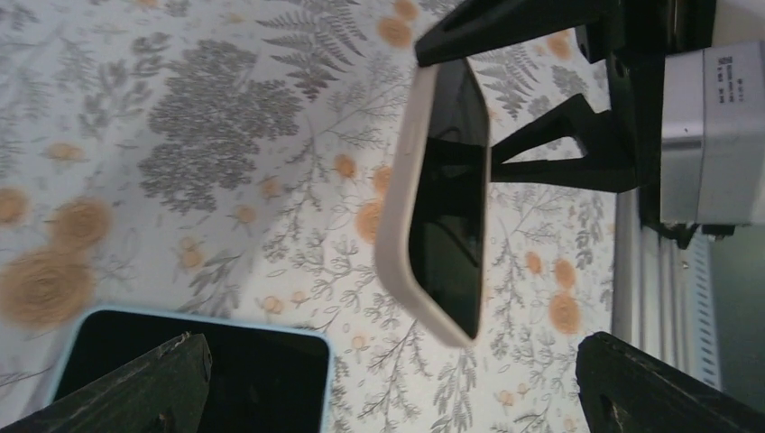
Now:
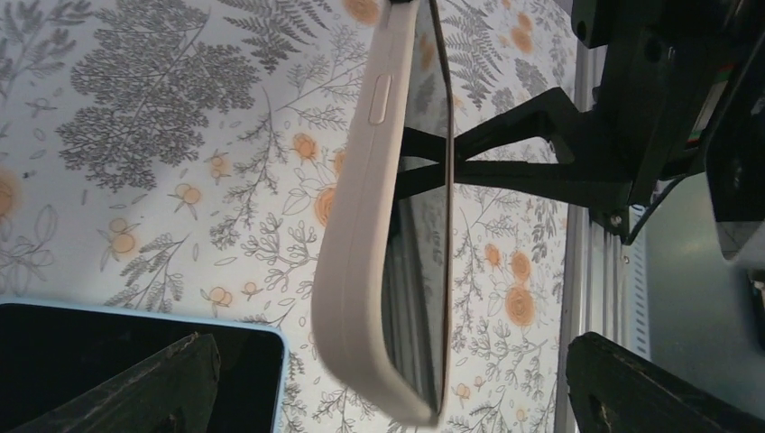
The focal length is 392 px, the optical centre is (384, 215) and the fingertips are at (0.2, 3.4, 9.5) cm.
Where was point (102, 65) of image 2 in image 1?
[172, 107]
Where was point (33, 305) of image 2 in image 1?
[121, 311]
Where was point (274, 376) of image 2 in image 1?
[321, 377]
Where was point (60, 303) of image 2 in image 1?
[142, 310]
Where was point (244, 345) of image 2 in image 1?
[293, 348]
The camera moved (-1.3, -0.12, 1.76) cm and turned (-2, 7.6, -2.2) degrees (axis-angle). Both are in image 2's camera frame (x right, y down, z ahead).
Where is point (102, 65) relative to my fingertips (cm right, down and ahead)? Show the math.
Same point in image 1: (172, 107)
Lens distortion: small
With the camera's turn undone = (172, 107) rotated by (2, -7.6, 2.2) degrees = (101, 72)
Disparity in y = 72 - 65 = 7 px, too small to triangulate
Depth ~ 24.5 cm
Right of the camera ~ -17.9 cm
Down from the camera ~ -9.5 cm
Offset = (right, down, depth) - fingertips = (-17.9, -9.5, 24.5) - (0.2, 3.4, 9.5) = (-18.1, -12.9, 15.0) cm
Would closing now pinch that exact spot? no
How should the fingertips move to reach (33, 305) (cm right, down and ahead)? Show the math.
Same point in image 1: (121, 311)
Lens distortion: small, but the point shifts too little to triangulate reliably
Depth ~ 18.8 cm
Right of the camera ~ -17.0 cm
Down from the camera ~ 4.4 cm
Offset = (right, down, depth) - fingertips = (-17.0, 4.4, 18.8) - (0.2, 3.4, 9.5) = (-17.2, 1.0, 9.3) cm
Would closing now pinch that exact spot? no
